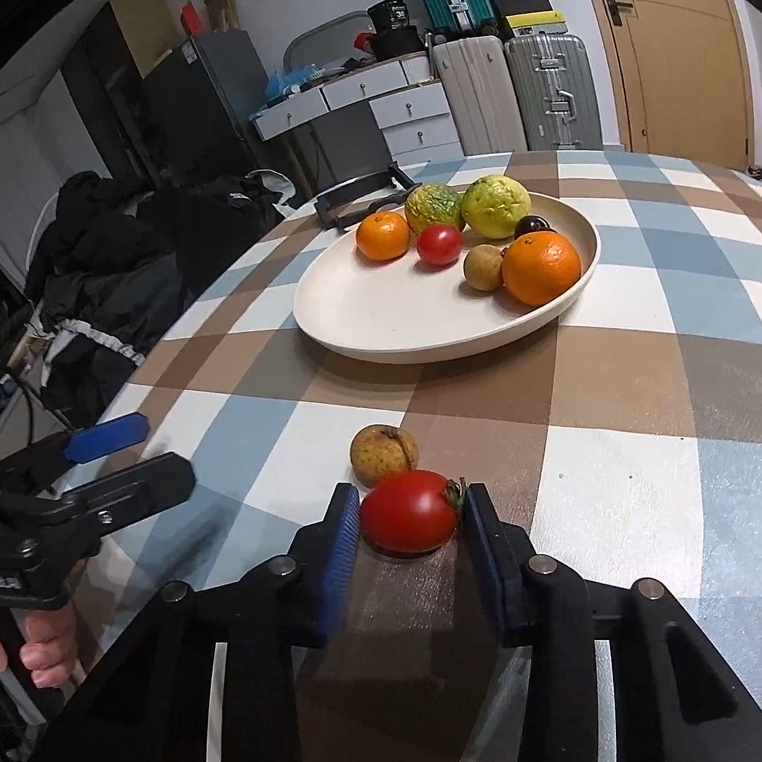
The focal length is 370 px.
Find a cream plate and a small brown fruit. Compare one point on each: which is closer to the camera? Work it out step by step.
Cream plate: at (393, 315), depth ~ 21.7 cm
Small brown fruit: at (384, 452), depth ~ 13.2 cm
Depths: 13.2 < 21.7
Closer: small brown fruit
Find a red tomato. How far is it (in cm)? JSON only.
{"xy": [408, 512], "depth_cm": 11.3}
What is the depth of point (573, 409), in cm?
14.3
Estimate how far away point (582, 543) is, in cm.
10.9
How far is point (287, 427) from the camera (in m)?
0.188
